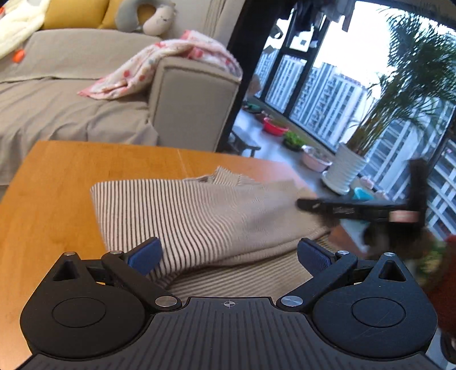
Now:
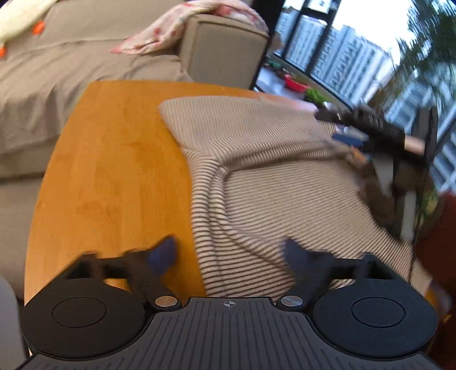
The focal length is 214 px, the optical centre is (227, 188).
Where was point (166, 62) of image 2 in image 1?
[132, 110]
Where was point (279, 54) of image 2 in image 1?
[259, 95]
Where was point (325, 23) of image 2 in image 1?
[305, 62]
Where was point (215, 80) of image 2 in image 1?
[182, 133]
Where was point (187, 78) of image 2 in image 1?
[150, 131]
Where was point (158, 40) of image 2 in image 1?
[127, 84]
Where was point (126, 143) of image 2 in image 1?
[54, 239]
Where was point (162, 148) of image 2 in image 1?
[89, 249]
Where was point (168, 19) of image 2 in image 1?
[138, 61]
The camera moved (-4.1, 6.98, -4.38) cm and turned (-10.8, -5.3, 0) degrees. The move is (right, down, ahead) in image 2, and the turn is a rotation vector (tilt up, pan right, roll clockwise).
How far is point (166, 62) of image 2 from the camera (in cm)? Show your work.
Match in image 1: (132, 110)
Lens distortion: too large to triangulate
Depth by eye ≈ 61.3 cm
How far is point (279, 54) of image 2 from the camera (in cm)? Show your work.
Match in image 1: (259, 95)
Lens distortion: too large to triangulate
Depth by eye ≈ 303.3 cm
